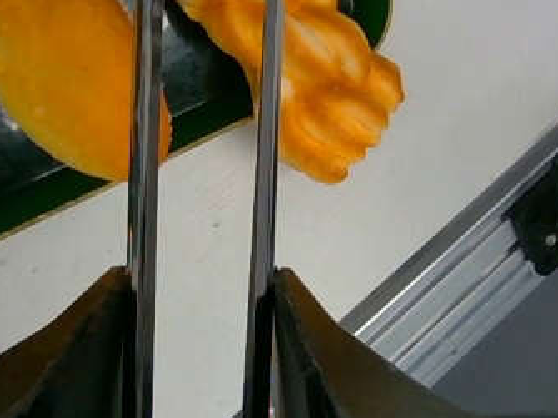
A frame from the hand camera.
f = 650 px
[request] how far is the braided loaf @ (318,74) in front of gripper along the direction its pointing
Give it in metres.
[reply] 0.146
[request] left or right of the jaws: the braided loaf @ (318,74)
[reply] right
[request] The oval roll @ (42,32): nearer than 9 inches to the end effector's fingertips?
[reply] Yes.
